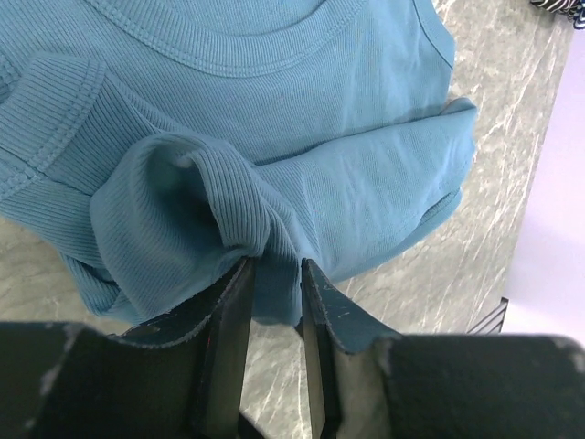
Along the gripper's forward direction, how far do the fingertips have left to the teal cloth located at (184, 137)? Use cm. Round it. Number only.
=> 3
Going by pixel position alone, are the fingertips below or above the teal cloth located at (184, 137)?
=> below
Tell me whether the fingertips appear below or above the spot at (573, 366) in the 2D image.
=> above
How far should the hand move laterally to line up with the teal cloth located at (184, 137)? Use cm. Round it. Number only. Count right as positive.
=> -3
